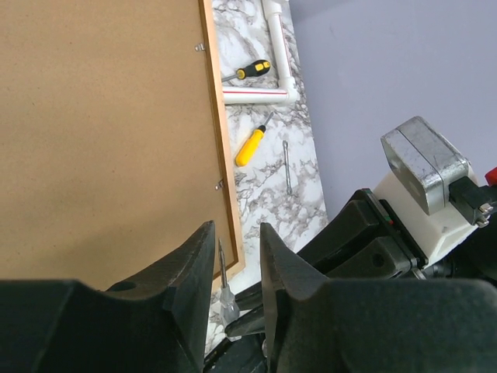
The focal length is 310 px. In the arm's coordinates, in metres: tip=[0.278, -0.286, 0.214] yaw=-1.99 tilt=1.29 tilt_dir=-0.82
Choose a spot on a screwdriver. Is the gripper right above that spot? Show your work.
Screwdriver: at (259, 67)
Where the gripper would land: (71, 239)
Error right in the picture ≈ 0.265 m
Error up in the picture ≈ 0.300 m
Picture right, in the arm's axes = (cos(yaw), sin(yaw)) = (cos(-1.99), sin(-1.99)) = (-0.407, -0.913)
Picture up, in the arm's axes = (-sin(yaw), cos(yaw)) = (0.913, -0.407)
Move = error right * picture right + error up * picture up = 0.265 * (-0.407, -0.913) + 0.300 * (0.913, -0.407) = (0.166, -0.364) m
Goal = tip + move = (0.278, -0.286) + (0.166, -0.364) = (0.444, -0.650) m
Length of the move = sqrt(0.166^2 + (-0.364)^2) = 0.400 m
Lined up (within 0.02 m)? 0.400 >= 0.02, so no
